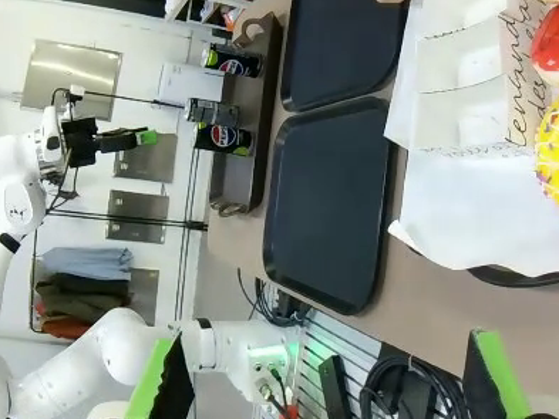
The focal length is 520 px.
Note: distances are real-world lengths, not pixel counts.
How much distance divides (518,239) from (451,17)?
207mm

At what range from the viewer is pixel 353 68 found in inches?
25.82

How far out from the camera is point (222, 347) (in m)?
1.075

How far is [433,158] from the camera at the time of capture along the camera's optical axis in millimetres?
457

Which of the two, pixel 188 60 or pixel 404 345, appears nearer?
pixel 404 345

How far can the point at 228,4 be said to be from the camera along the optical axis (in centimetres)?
354.1

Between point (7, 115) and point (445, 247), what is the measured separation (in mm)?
4190

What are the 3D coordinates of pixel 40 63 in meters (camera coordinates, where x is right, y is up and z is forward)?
(-2.002, 1.200, 3.865)

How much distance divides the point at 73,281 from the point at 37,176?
3481 millimetres

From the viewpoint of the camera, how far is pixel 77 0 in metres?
3.945

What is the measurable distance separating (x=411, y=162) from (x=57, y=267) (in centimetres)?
402.5

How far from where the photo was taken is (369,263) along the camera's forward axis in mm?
577

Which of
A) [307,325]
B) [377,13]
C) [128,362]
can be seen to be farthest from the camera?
[307,325]

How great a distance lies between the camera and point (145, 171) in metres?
4.238

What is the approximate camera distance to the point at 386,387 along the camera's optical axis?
2.452ft

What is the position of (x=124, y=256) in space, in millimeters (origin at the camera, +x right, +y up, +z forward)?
(-1301, -393, 4185)

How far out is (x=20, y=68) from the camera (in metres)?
3.800

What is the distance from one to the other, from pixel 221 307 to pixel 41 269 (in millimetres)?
1518

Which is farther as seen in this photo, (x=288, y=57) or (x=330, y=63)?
(x=288, y=57)

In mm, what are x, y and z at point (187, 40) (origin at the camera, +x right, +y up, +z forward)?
(-829, 1485, 4342)

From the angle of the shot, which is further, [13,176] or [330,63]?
[13,176]

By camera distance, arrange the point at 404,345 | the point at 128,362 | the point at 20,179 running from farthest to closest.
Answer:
1. the point at 128,362
2. the point at 20,179
3. the point at 404,345

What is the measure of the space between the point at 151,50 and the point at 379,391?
159.27 inches
